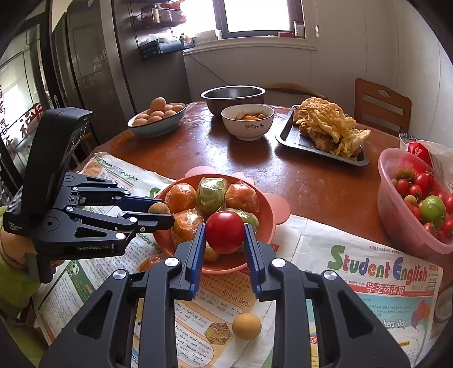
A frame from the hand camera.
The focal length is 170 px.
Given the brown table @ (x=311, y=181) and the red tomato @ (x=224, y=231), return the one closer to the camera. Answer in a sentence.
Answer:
Checking the brown table @ (x=311, y=181) against the red tomato @ (x=224, y=231), the one with less depth is the red tomato.
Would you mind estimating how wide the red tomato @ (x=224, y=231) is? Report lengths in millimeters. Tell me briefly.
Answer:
Width-wise, the red tomato @ (x=224, y=231) comes in at 27 millimeters.
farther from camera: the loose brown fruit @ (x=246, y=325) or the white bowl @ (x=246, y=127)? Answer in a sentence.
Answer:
In terms of distance to the camera, between the loose brown fruit @ (x=246, y=325) and the white bowl @ (x=246, y=127) the larger belongs to the white bowl.
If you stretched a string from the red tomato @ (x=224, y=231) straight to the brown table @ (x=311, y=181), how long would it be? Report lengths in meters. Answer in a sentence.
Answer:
The straight-line distance between the red tomato @ (x=224, y=231) and the brown table @ (x=311, y=181) is 0.207 meters.
